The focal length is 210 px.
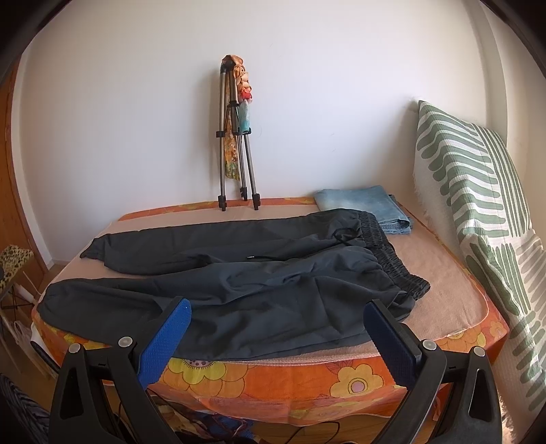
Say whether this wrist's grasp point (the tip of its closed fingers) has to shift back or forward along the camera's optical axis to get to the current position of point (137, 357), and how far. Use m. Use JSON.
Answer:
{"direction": "back", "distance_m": 0.075}

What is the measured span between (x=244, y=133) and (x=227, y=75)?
0.642ft

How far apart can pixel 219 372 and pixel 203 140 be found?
641mm

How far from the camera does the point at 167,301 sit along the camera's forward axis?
0.949 feet

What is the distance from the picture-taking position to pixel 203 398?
0.644ft

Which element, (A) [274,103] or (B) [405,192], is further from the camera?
(B) [405,192]

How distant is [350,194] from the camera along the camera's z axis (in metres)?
0.655

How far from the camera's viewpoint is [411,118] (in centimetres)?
55.6

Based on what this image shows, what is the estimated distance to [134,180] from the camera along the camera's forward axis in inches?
26.49

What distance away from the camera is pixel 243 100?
0.481 meters

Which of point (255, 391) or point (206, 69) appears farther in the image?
point (206, 69)

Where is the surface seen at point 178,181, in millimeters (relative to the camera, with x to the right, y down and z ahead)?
(-348, -200, 684)

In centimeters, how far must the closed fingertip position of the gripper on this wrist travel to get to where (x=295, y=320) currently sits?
17.2

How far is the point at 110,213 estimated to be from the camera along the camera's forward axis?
745mm

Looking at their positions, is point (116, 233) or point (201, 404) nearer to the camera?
point (201, 404)

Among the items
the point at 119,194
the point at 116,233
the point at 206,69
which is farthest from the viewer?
the point at 119,194

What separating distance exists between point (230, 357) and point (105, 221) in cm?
95.3

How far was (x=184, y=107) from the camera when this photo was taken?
542mm

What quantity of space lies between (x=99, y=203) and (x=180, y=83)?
649mm

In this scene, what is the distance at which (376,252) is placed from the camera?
1.255ft

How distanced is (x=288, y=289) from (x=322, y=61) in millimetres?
673

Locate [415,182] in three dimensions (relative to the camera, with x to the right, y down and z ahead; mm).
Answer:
(479, -189, 599)

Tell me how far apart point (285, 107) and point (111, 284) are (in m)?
0.681

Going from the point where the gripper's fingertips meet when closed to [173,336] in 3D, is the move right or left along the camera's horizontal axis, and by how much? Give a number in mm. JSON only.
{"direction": "left", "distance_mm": 49}

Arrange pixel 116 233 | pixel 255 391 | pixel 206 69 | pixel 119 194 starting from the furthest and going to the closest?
pixel 119 194
pixel 116 233
pixel 206 69
pixel 255 391

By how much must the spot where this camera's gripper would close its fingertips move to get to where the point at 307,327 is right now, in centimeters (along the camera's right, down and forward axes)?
(4.1, 8.5, 13.6)

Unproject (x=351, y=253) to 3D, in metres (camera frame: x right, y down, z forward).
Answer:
(0.135, 0.030, 0.361)
